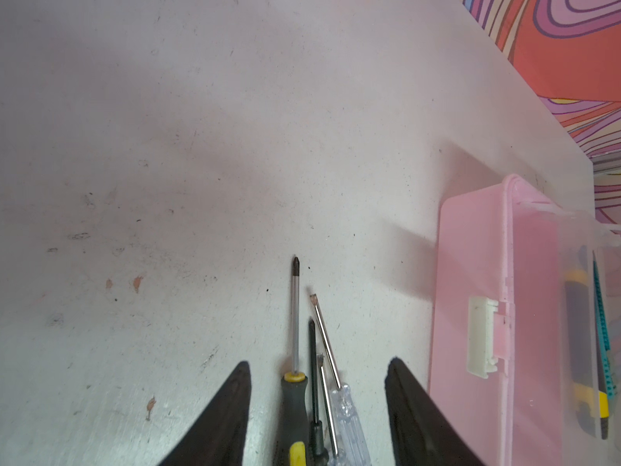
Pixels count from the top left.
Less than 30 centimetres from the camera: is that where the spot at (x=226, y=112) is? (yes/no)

yes

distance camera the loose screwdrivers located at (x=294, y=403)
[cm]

about 17.1 centimetres

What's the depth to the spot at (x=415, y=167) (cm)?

about 27.2 centimetres

